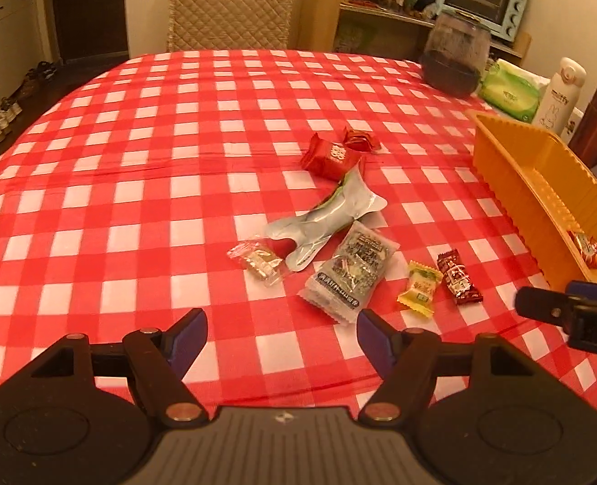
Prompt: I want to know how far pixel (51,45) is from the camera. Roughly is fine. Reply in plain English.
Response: It's about 197 cm away.

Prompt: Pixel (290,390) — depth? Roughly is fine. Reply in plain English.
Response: Roughly 20 cm from the viewpoint.

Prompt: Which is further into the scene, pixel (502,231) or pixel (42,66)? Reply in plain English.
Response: Pixel (42,66), it's more distant.

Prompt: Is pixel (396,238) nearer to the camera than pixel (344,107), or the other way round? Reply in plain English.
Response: Looks like pixel (396,238).

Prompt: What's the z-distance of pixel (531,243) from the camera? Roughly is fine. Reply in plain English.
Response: Somewhere near 31 cm.

